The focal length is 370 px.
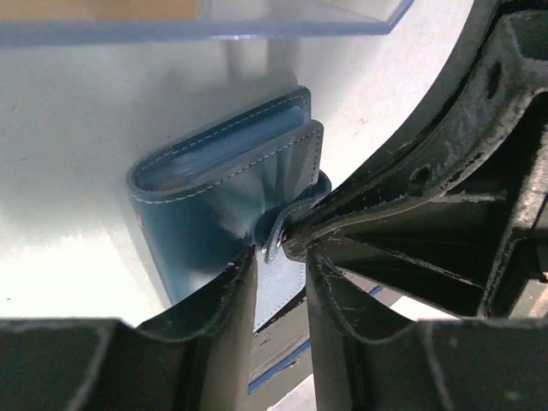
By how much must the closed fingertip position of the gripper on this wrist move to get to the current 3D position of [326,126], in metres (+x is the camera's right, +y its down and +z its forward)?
(0.022, -0.055, 0.018)

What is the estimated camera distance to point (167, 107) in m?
0.113

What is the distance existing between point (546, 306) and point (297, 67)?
11.0 cm

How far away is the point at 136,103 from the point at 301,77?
6.5 centimetres

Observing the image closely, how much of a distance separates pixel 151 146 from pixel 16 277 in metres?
0.055

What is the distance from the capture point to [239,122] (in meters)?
0.130

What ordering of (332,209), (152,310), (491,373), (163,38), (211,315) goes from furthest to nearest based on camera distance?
(152,310) > (332,209) > (163,38) > (211,315) > (491,373)

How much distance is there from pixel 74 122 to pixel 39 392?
0.084 m

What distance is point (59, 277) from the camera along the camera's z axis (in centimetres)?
11.9

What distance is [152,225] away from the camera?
0.114 m

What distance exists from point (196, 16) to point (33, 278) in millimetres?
92

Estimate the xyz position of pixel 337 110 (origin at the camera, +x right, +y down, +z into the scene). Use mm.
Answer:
(29, -43, 167)

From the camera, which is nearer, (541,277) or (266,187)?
(541,277)

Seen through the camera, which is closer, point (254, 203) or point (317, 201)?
point (254, 203)

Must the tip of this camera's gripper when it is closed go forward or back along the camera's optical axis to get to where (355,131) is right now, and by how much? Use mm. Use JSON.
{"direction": "forward", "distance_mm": 35}

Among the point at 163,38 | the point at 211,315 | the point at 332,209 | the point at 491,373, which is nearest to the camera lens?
the point at 491,373

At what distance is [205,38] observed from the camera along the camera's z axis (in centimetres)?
11.0

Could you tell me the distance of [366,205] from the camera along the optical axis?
11.8cm

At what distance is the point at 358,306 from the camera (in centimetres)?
8.4

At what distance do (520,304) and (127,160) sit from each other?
12.0cm

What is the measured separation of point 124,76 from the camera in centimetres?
10.0

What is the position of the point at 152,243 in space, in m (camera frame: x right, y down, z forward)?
(-0.039, 0.012, 0.121)

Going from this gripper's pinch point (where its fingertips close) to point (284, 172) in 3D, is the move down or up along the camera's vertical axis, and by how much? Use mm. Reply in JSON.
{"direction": "up", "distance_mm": 32}

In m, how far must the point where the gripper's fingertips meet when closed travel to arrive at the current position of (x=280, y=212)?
0.016

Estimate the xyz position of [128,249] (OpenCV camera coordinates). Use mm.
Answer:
(-52, 16, 131)

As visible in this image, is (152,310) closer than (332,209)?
No

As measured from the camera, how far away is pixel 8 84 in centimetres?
8.5
